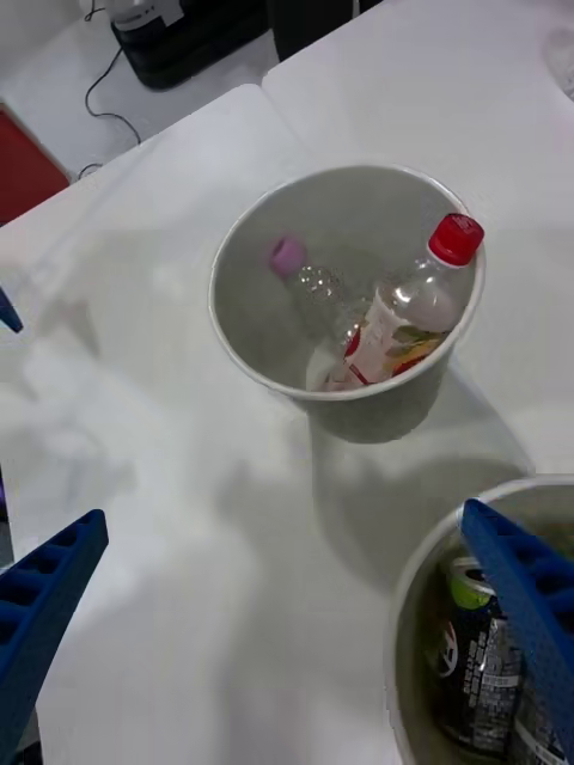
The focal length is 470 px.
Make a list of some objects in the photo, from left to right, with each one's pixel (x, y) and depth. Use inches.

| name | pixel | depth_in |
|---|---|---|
| gray bucket | [365, 222] | 16.9 |
| plastic bottle with red cap | [408, 317] | 13.4 |
| black beverage can | [477, 667] | 11.0 |
| gray bucket | [544, 505] | 12.5 |

